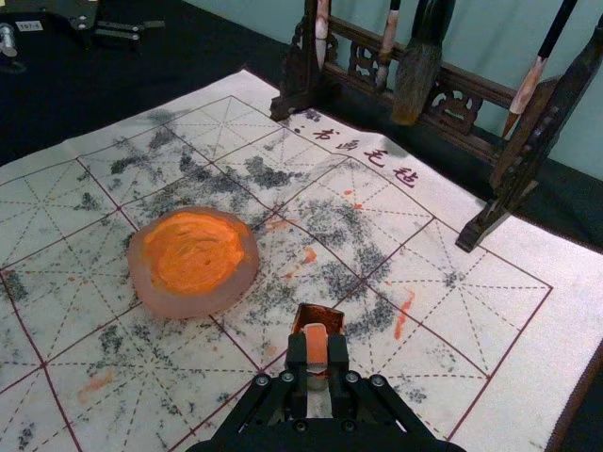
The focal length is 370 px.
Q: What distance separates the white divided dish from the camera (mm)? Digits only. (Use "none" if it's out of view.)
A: none
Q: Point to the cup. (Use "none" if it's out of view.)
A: none
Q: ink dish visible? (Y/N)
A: Y.
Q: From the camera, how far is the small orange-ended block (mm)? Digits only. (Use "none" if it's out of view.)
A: 155
